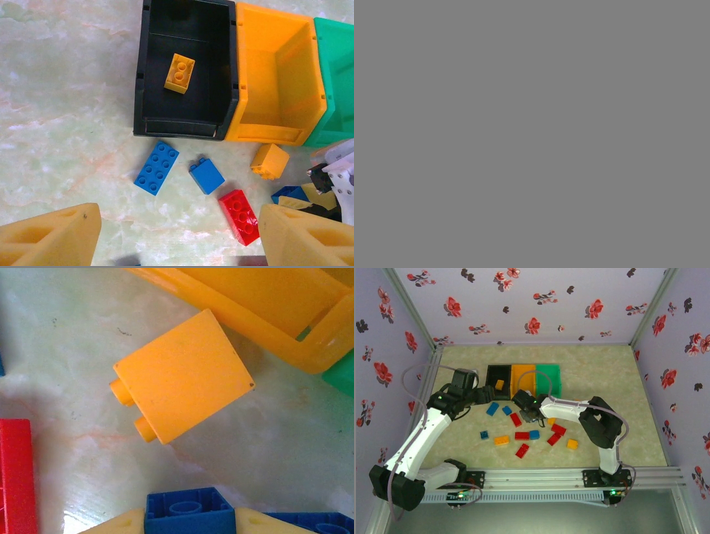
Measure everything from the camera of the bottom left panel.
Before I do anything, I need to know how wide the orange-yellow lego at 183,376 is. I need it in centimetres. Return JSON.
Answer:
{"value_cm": 3.8}
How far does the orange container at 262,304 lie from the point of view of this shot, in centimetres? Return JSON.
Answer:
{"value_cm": 8.3}
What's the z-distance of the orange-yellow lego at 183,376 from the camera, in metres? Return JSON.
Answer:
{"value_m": 0.085}
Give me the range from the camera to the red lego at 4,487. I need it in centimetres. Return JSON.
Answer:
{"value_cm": 8.7}
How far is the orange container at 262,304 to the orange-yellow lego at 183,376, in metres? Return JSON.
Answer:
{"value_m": 0.035}
